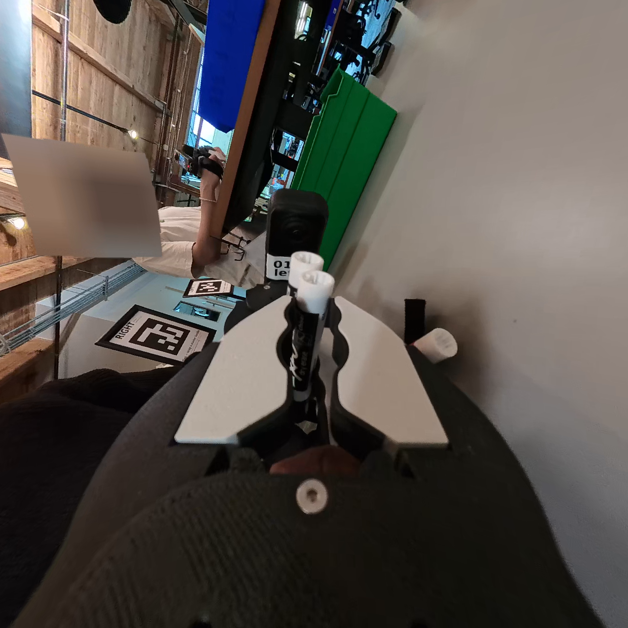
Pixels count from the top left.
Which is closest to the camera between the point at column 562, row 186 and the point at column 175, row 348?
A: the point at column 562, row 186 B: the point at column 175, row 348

A

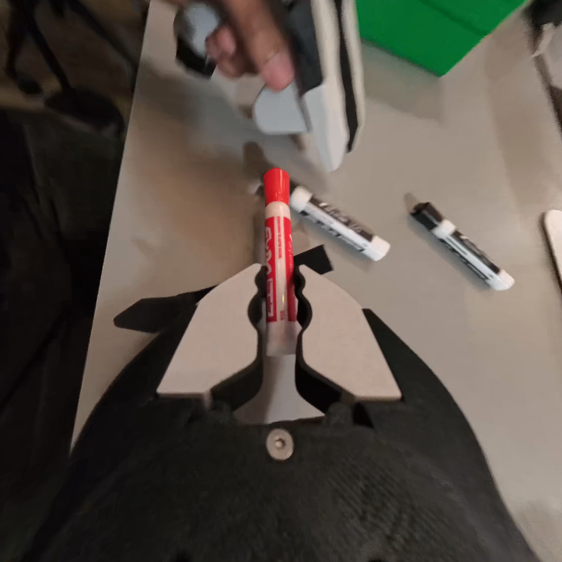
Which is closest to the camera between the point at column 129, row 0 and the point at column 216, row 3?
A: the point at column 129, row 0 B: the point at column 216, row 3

B

